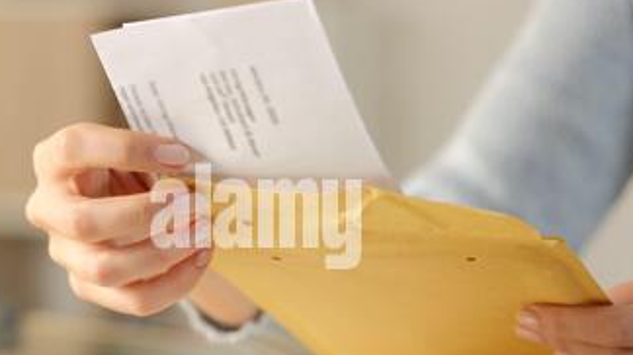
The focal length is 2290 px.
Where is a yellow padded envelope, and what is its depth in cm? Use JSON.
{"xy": [422, 297], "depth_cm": 89.2}
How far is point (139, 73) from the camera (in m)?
0.85
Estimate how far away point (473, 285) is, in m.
0.87
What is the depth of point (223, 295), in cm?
109.4
